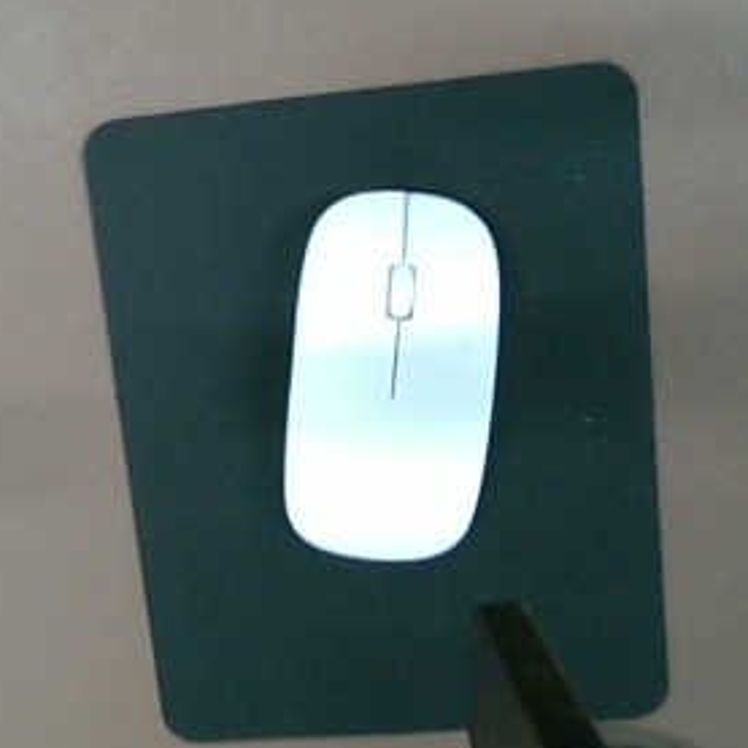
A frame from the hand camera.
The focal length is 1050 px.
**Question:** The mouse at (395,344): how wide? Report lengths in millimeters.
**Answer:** The mouse at (395,344): about 58 millimeters.

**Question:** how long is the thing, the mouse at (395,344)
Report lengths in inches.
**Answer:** I'd guess 4.4 inches.

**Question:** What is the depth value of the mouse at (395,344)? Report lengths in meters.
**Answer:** It's roughly 0.296 meters from the lens.

